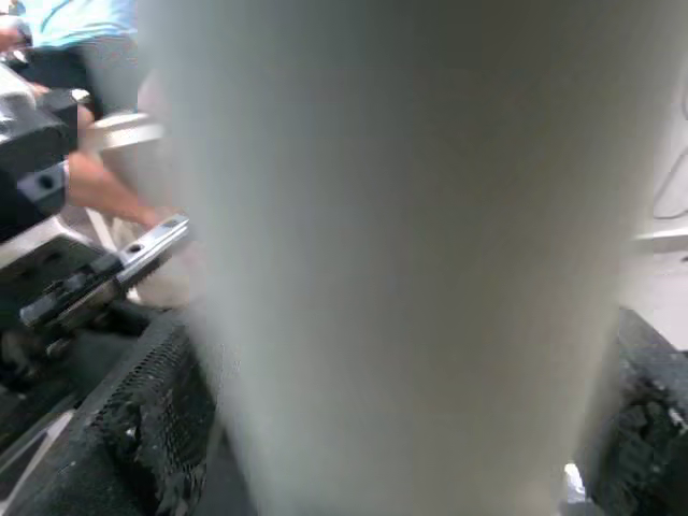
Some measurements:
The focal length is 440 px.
Prompt: Between the spot at pixel (154, 261) and the spot at pixel (486, 122), which is nearer the lens?
[A] the spot at pixel (486, 122)
[B] the spot at pixel (154, 261)
Response: A

Prompt: How much distance separates the camera from the leg seen at (409, 259)?
[A] 3.3 in
[B] 1.8 in
Response: B

Prompt: depth from camera for the spot at pixel (118, 406)
[A] 1.1 in
[B] 11.2 in
[C] 5.1 in
[D] 2.4 in
Response: D

Prompt: Estimate depth: the spot at pixel (506, 310).
[A] 4.0 in
[B] 17.8 in
[C] 1.9 in
[D] 8.4 in
Response: C

Prompt: what is distance of the spot at pixel (634, 118) to the camera
[A] 1.6 in
[B] 0.8 in
[C] 1.1 in
Response: A

Prompt: Is the camera closer to the spot at pixel (590, 463) than to the spot at pixel (29, 447)?
[A] No
[B] Yes
Response: B

